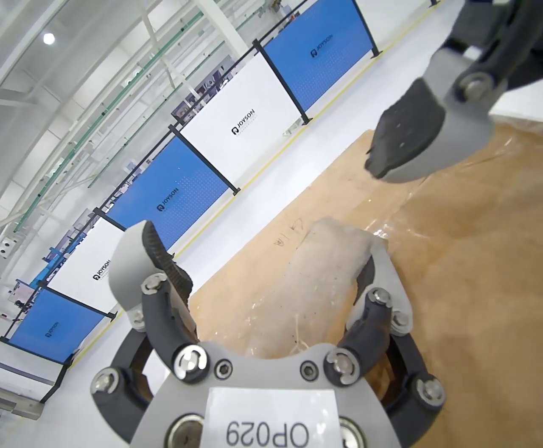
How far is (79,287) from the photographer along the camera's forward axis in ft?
9.436

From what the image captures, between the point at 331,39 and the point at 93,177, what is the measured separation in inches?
309.55

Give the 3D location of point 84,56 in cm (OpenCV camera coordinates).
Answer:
(-539.9, -518.2, 548.8)

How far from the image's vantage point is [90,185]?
21.642ft

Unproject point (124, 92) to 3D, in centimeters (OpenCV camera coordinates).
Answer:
(-463.0, -451.8, 640.2)

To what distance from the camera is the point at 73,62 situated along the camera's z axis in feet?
17.871

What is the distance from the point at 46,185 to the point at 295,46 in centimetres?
829.0

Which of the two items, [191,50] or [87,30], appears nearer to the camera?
[87,30]

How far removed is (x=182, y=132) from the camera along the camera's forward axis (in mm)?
2537

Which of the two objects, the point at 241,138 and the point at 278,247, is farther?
the point at 241,138

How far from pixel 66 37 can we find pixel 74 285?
678.7cm

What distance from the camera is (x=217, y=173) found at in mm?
2898

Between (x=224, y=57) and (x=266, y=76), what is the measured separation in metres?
6.735

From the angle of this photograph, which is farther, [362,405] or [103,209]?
[103,209]

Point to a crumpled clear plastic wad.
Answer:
(326, 272)

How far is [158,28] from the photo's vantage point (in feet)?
19.795

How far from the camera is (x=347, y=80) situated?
9.863ft

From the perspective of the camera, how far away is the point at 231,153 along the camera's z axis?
9.372 feet
